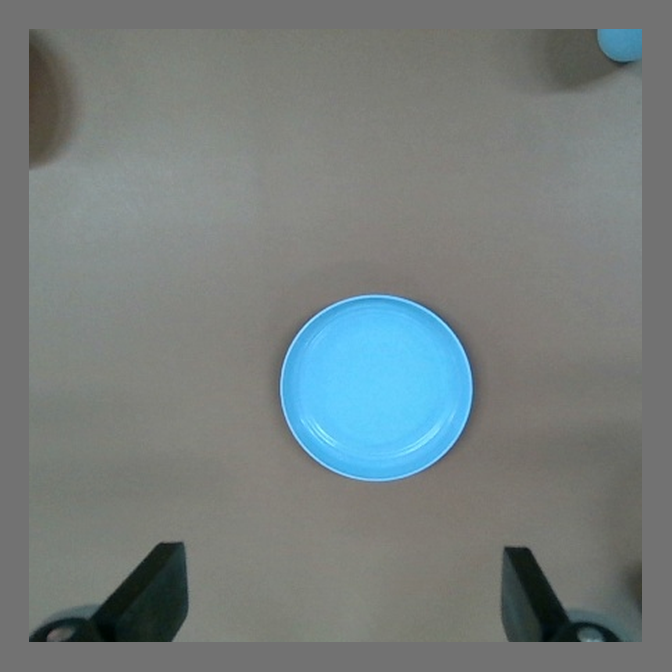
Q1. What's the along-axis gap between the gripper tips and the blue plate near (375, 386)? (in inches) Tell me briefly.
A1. About 16.2 inches, forward only.

